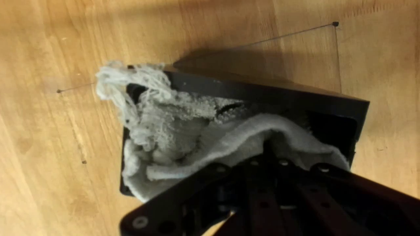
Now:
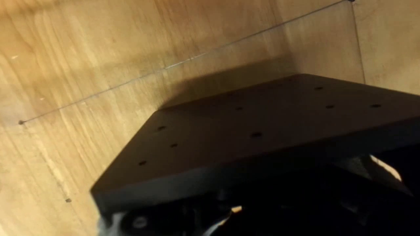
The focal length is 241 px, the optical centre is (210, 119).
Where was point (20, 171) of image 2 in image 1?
[49, 132]
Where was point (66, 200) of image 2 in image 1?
[82, 162]
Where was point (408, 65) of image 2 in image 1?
[378, 82]
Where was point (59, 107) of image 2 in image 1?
[91, 82]
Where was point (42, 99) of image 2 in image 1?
[79, 74]
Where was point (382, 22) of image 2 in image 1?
[358, 45]
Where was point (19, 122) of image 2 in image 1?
[57, 90]
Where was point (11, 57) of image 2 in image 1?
[61, 38]
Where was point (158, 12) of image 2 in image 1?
[181, 17]
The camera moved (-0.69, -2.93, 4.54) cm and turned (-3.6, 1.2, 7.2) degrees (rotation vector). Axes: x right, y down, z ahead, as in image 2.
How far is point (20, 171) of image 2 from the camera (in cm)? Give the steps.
Same point in image 1: (49, 132)
Lens distortion: small
Corrected for the turn = (49, 132) rotated by (3.6, -1.2, -7.2) degrees = (44, 138)
Disparity in y = 138 - 171 = -33 px
Pixels from centre = 138 - 119 = 19 px
Depth = (focal length * move down - pixels from centre * move ahead) / disparity = (241 * (-2.93) - 19 * 4.54) / (-33) = (-706.13 - 86.26) / (-33) = -792.39 / (-33) = 24.0 cm
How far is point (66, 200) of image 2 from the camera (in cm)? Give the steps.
Same point in image 1: (82, 162)
Lens distortion: small
Corrected for the turn = (82, 162) rotated by (3.6, -1.2, -7.2) degrees = (82, 163)
Disparity in y = 163 - 200 = -37 px
Pixels from centre = 163 - 119 = 44 px
Depth = (focal length * move down - pixels from centre * move ahead) / disparity = (241 * (-2.93) - 44 * 4.54) / (-37) = (-706.13 - 199.76) / (-37) = -905.89 / (-37) = 24.5 cm
